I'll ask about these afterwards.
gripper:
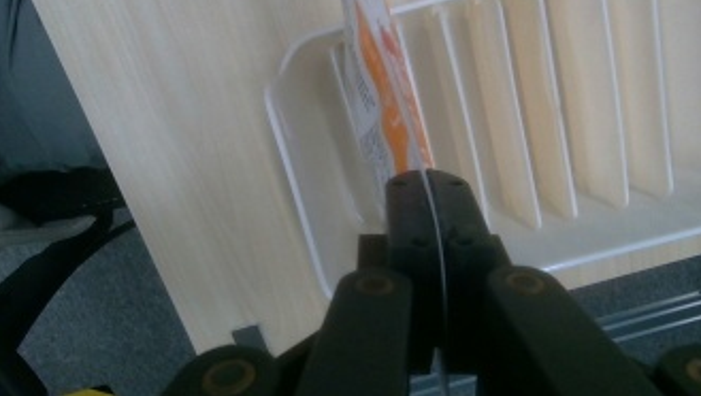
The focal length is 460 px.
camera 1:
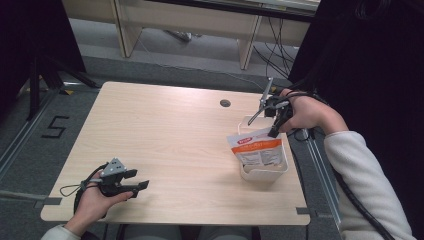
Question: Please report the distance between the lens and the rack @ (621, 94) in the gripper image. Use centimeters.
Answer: 26

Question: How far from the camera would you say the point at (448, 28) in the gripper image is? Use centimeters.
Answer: 26

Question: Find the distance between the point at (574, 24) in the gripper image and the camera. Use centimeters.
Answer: 25

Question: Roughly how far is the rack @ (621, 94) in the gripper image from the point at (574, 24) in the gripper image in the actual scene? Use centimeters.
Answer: 5

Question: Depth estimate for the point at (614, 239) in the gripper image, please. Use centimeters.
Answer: 24

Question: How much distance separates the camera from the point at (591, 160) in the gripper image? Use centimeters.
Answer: 28

